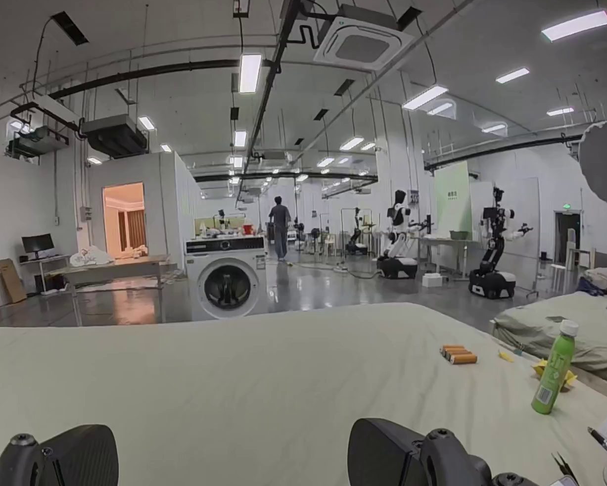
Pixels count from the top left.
**What's the depth of the surface at 108,109 in this frame in cm?**
642

**What's the distance from my viewpoint to the surface at 444,310 in cm?**
298

**Tell which is farther away: the surface at 416,307 or the surface at 140,146.**
surface at 140,146

